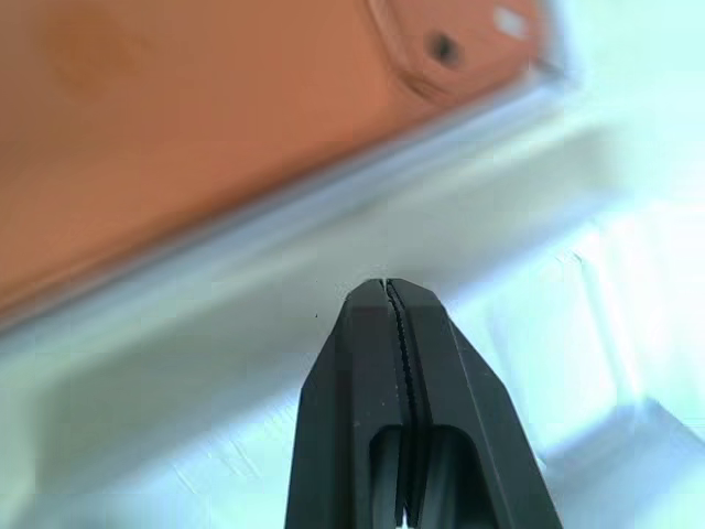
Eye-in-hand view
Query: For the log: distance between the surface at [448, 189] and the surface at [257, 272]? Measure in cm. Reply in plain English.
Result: The surface at [448, 189] and the surface at [257, 272] are 5.7 centimetres apart.
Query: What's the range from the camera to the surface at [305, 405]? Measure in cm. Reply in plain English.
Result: The z-distance from the camera to the surface at [305, 405] is 6.5 centimetres.
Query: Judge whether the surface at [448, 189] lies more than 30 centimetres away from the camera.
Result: No.
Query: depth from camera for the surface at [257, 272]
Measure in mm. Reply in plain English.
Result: Relative to the camera, the surface at [257, 272] sits at a depth of 108 millimetres.
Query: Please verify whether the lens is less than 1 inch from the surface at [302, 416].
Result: No.
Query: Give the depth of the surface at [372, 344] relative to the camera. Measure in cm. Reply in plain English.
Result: Looking through the camera, the surface at [372, 344] is about 7.1 centimetres away.
